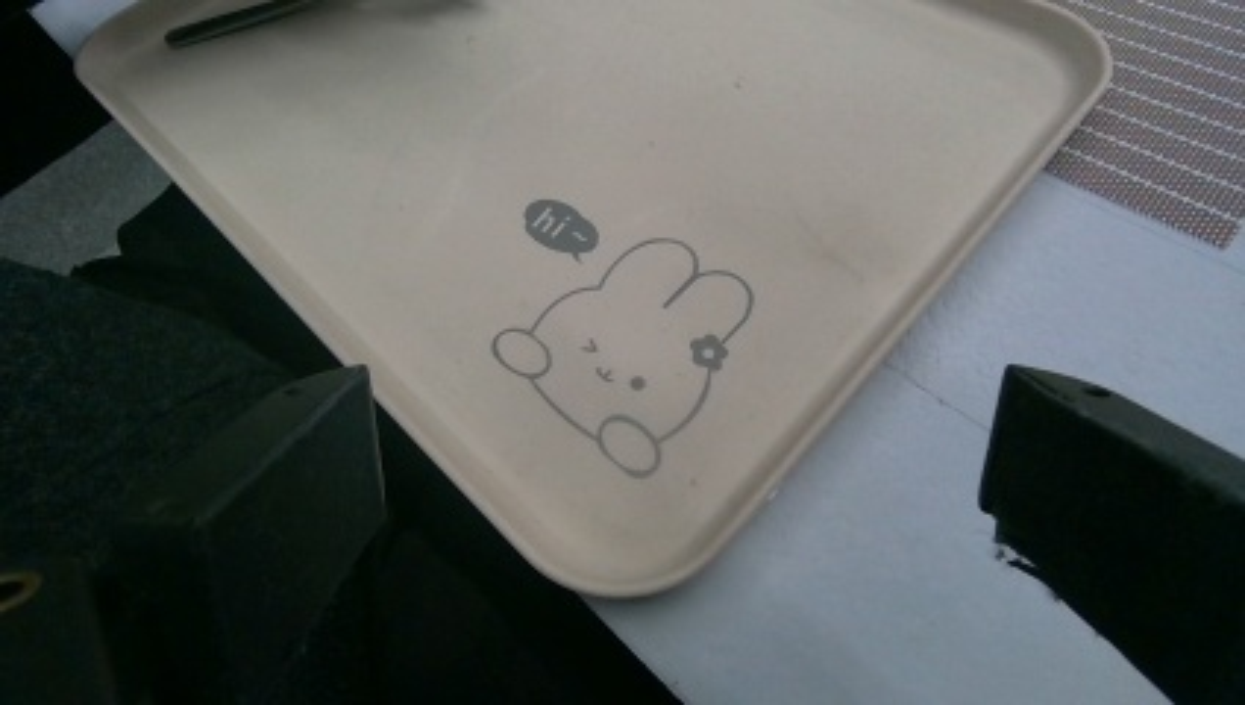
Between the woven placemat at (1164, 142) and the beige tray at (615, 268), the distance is 8 inches.
